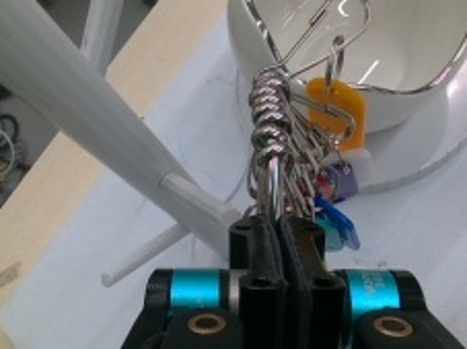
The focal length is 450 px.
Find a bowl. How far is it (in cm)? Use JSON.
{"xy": [404, 56], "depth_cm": 28.8}
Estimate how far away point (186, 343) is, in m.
0.067
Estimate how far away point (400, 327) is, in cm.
7.1
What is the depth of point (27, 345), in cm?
32.4
